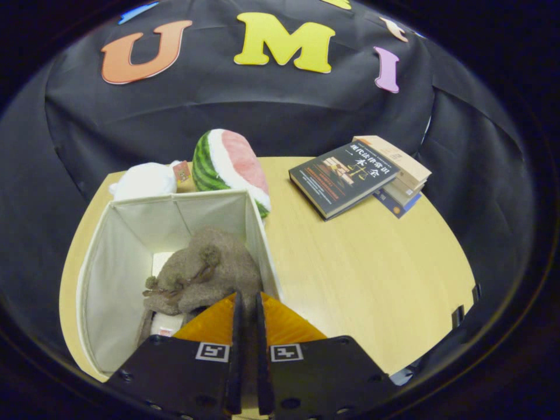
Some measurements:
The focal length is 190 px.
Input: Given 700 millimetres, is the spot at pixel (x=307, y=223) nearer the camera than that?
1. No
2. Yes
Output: 2. Yes
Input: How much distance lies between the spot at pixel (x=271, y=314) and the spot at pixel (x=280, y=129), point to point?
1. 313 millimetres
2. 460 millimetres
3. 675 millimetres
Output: 3. 675 millimetres
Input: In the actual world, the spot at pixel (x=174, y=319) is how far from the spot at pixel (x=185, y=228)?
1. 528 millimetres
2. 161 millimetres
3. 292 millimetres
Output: 2. 161 millimetres
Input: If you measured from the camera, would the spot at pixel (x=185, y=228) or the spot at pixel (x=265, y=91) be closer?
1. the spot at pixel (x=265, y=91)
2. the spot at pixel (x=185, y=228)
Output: 2. the spot at pixel (x=185, y=228)
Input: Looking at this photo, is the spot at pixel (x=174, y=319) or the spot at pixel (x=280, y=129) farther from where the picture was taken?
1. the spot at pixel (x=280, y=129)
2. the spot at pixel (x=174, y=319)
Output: 1. the spot at pixel (x=280, y=129)
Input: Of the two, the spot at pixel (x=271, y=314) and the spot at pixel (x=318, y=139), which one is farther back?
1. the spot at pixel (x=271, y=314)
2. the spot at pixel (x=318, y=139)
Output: 2. the spot at pixel (x=318, y=139)
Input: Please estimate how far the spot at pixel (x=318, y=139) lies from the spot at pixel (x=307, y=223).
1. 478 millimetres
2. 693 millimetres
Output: 1. 478 millimetres
